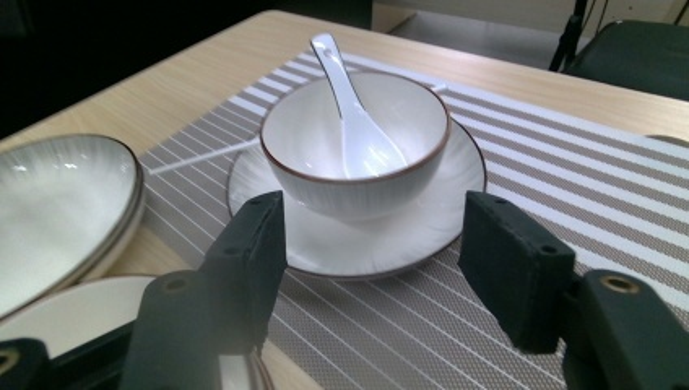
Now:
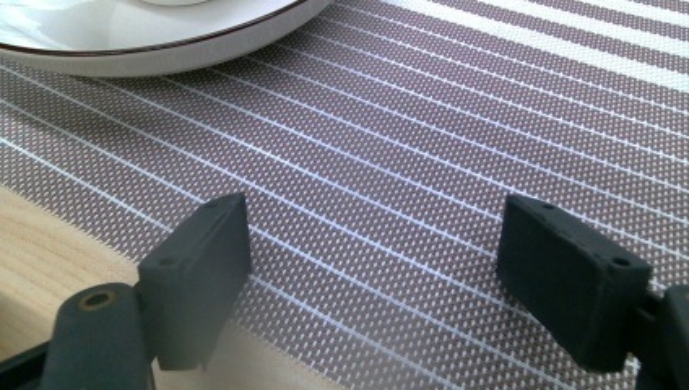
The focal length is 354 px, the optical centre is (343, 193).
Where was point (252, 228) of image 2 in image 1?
[401, 388]
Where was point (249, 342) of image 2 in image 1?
out of view
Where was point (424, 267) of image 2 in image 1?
out of view
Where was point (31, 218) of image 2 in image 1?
[275, 357]
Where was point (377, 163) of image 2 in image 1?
[480, 353]
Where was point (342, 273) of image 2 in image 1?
out of view
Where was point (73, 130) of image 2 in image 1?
[294, 299]
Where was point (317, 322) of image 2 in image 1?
out of view
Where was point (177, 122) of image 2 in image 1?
[353, 302]
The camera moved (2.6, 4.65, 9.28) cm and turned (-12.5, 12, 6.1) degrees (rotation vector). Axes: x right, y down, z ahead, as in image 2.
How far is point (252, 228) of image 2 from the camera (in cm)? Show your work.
Same point in image 1: (401, 388)
Lens distortion: small
Corrected for the turn = (401, 388) rotated by (12.5, -12, -6.1) degrees = (339, 292)
Disparity in x = 339 − 252 = 87 px
Pixels from centre = 339 − 343 = -4 px
Depth = (focal length × move right − pixels from centre × move ahead) / disparity = (354 × 2.6 − (-4) × 9.28) / 87 = (920.4 − (-37.12)) / 87 = 957.52 / 87 = 11.0 cm
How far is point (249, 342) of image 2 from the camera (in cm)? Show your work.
Same point in image 1: out of view, so can't triangulate
Depth by eye ≈ 9.4 cm
